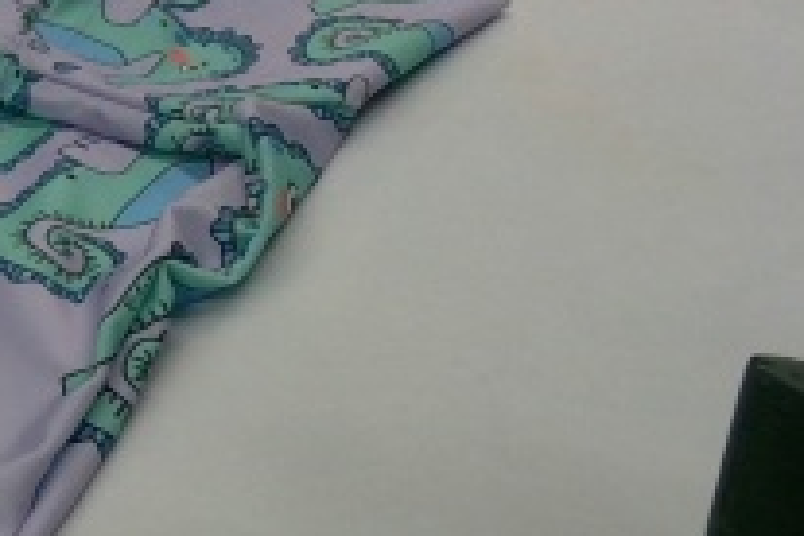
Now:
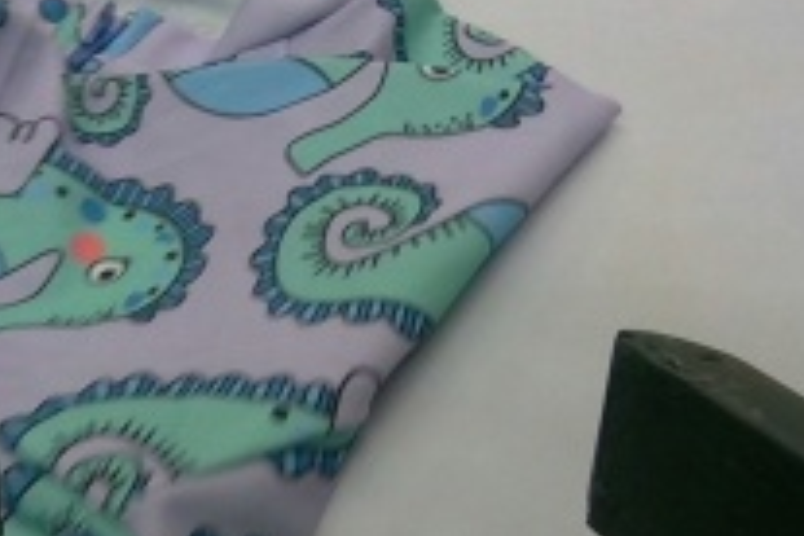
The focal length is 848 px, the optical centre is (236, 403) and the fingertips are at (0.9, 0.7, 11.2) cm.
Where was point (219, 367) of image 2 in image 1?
[274, 80]
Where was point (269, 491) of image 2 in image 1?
[311, 119]
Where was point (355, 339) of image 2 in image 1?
[355, 65]
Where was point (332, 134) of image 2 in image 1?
out of view
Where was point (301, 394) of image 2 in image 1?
[325, 83]
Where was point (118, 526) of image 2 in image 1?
[228, 122]
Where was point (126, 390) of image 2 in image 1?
[218, 92]
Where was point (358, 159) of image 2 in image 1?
[354, 10]
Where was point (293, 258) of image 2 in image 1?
[315, 48]
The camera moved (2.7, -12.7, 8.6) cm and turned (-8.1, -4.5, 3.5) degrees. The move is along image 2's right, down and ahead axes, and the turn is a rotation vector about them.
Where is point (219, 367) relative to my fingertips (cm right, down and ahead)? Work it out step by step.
Same point in image 1: (274, 80)
Lens distortion: small
Corrected for the turn = (274, 80) rotated by (8.1, 4.5, -3.5) degrees = (321, -73)
Disparity in y = -73 - 367 = -440 px
Pixels from centre = -73 - 403 = -476 px
Depth = (focal length · move down - pixels from centre · move ahead) / disparity = (848 · (-12.7) - (-476) · 8.6) / (-440) = (-10769.6 - (-4093.6)) / (-440) = -6676 / (-440) = 15.2 cm
Right of the camera = (x - centre x) · depth / focal length = (219 - 236) · 15.2 / 848 = -0.3 cm
Down from the camera = (y - centre y) · depth / focal length = (367 - 403) · 15.2 / 848 = -0.6 cm
From the fingertips = (right, down, depth) - fingertips = (-0.3, -0.6, 15.2) - (0.9, 0.7, 11.2) = (-1.2, -1.3, 4.0) cm
Would closing now pinch that exact spot? no
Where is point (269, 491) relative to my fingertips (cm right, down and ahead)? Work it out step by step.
Same point in image 1: (311, 119)
Lens distortion: small
Corrected for the turn = (311, 119) rotated by (8.1, 4.5, -3.5) degrees = (363, -32)
Disparity in y = -32 - 491 = -523 px
Pixels from centre = -32 - 403 = -435 px
Depth = (focal length · move down - pixels from centre · move ahead) / disparity = (848 · (-12.7) - (-435) · 8.6) / (-523) = (-10769.6 - (-3741)) / (-523) = -7028.6 / (-523) = 13.4 cm
Right of the camera = (x - centre x) · depth / focal length = (269 - 236) · 13.4 / 848 = 0.5 cm
Down from the camera = (y - centre y) · depth / focal length = (491 - 403) · 13.4 / 848 = 1.4 cm
From the fingertips = (right, down, depth) - fingertips = (0.5, 1.4, 13.4) - (0.9, 0.7, 11.2) = (-0.4, 0.7, 2.2) cm
Would closing now pinch that exact spot? no
